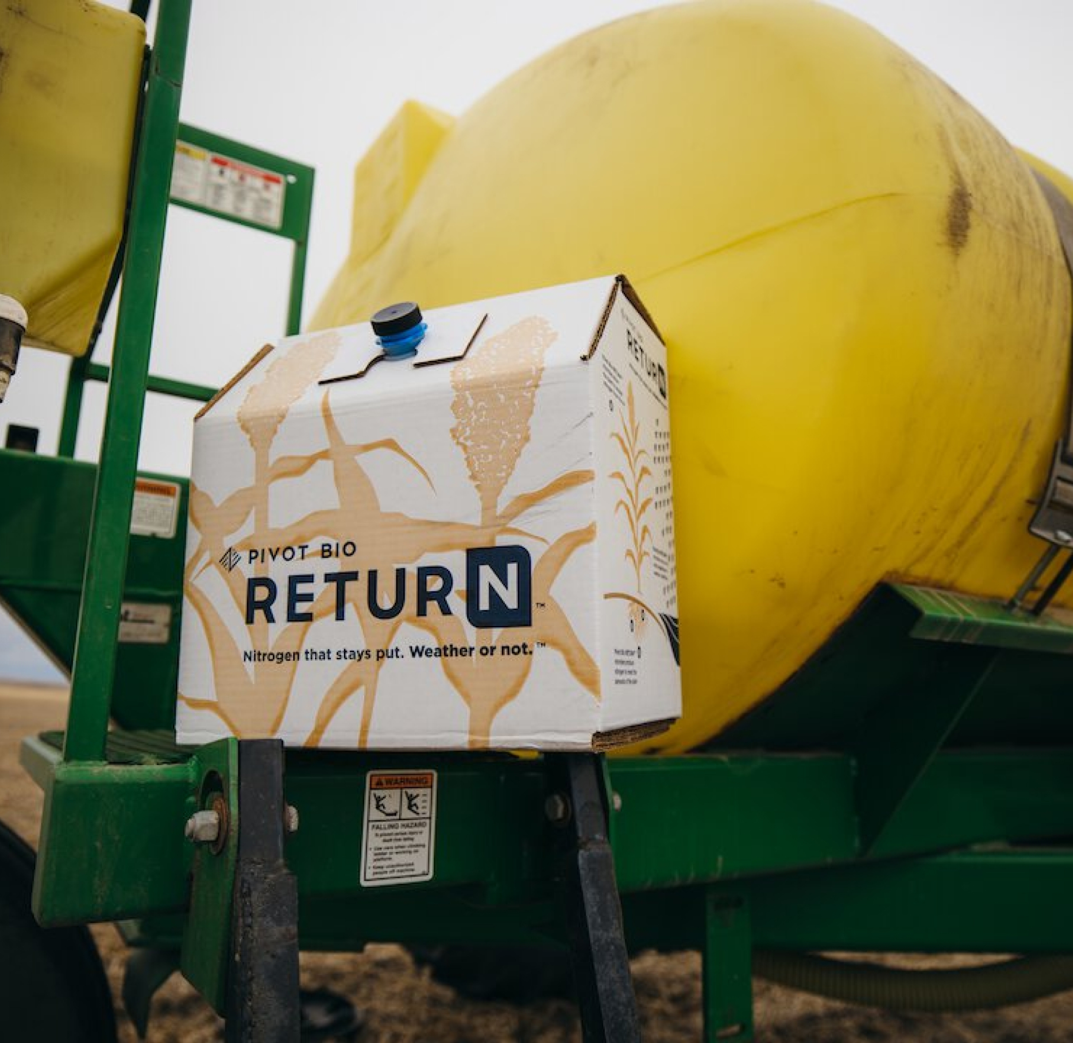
Tell me how wide the white cardboard box at (438, 534) is.
Answer:
Around 0.40 metres
Next: the green metal frame at (285, 230) or the white cardboard box at (438, 534), which is closer to the camera?
Answer:
The white cardboard box
What's the as-the-crow-flies distance from the green metal frame at (285, 230) to the white cardboard box at (438, 534)?
Answer:
Around 1.16 metres
